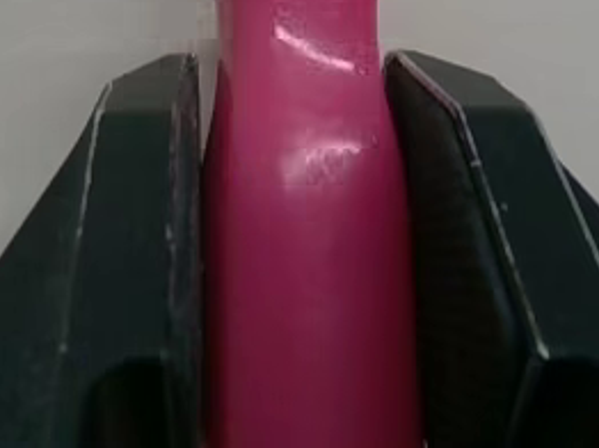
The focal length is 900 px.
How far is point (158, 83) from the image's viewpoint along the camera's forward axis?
3.22 inches

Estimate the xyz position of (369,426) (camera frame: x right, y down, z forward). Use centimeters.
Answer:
(0.6, 1.6, 7.7)

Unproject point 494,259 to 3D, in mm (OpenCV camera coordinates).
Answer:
(14, 2, 64)

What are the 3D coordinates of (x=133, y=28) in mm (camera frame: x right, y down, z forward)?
(-19, -22, 100)

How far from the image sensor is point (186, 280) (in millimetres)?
63

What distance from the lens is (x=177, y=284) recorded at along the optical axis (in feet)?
0.203

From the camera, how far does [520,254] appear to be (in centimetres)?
6.3

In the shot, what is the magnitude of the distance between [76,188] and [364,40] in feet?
0.112

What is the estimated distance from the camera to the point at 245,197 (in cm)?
8.1

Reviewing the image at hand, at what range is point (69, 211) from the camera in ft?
0.216

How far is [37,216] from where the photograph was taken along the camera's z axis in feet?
0.218

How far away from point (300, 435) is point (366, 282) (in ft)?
0.045

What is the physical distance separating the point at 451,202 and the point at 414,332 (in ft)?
0.046

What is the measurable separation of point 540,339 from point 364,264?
0.022 meters

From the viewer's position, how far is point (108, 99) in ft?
0.254

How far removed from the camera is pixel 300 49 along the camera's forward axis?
86 millimetres
